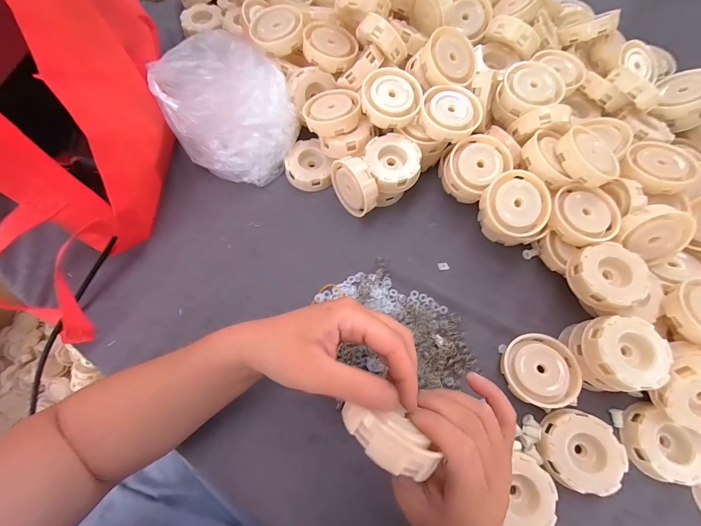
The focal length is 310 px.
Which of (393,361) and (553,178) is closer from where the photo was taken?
(393,361)

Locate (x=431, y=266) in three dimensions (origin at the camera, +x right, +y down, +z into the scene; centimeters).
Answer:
(9.5, 0.4, 36.1)

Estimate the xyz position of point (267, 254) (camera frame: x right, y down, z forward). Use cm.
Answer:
(-9.7, -0.9, 36.1)

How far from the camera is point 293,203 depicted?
388 millimetres

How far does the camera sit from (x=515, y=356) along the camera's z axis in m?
0.309

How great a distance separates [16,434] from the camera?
9.05 inches

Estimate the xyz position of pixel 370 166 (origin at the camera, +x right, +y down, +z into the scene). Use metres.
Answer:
(0.022, -0.106, 0.337)

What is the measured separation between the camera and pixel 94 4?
1.133 ft

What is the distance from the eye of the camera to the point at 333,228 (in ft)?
1.223

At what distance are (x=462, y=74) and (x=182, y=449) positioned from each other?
486mm

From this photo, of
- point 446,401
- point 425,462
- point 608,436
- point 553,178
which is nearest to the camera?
point 425,462

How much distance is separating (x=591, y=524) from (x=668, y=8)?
2.731ft

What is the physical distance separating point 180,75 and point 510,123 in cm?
37.0

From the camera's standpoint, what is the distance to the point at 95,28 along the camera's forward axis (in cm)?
31.7

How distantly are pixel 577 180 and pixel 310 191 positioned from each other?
295mm

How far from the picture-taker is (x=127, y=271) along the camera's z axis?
13.85 inches

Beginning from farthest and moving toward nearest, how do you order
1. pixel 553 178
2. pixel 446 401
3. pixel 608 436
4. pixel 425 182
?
1. pixel 425 182
2. pixel 553 178
3. pixel 608 436
4. pixel 446 401

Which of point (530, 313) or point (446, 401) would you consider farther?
point (530, 313)

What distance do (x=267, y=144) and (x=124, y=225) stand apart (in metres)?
0.179

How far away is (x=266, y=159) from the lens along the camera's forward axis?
381mm

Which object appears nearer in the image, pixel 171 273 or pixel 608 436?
pixel 608 436

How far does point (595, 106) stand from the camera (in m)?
0.391

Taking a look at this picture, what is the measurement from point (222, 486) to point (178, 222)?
0.930 ft
